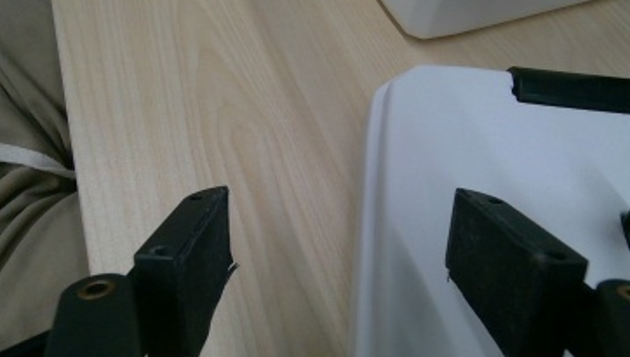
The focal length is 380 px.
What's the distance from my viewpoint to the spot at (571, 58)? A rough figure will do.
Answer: It's roughly 21 centimeters from the lens.
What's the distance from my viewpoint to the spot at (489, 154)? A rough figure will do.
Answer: It's roughly 14 centimeters from the lens.
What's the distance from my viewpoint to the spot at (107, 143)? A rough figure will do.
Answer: It's roughly 17 centimeters from the lens.
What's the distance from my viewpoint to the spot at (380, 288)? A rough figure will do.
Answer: It's roughly 12 centimeters from the lens.
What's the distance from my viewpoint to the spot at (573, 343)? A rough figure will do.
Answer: It's roughly 7 centimeters from the lens.
